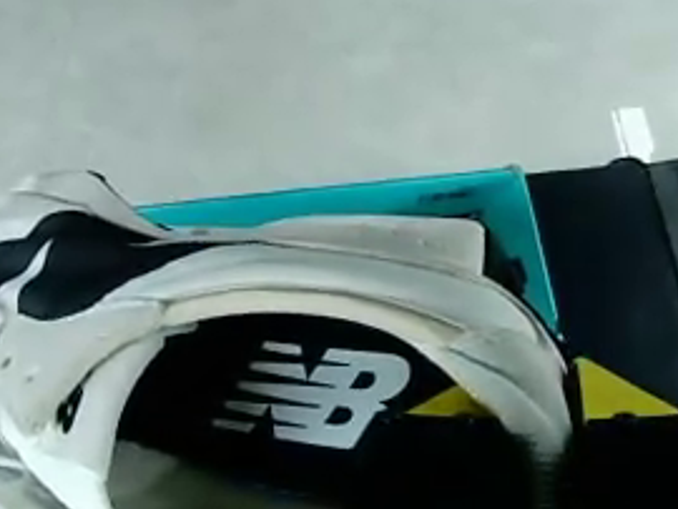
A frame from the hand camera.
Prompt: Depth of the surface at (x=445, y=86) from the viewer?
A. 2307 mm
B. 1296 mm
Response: B. 1296 mm

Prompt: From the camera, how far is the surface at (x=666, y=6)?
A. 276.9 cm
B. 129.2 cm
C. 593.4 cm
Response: B. 129.2 cm

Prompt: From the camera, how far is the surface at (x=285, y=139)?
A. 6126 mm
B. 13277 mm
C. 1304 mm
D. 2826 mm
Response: C. 1304 mm

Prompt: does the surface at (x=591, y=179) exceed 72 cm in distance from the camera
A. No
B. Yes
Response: A. No

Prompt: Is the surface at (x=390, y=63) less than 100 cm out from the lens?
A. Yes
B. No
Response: B. No

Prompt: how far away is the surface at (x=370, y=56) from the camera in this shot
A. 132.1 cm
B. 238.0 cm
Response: A. 132.1 cm

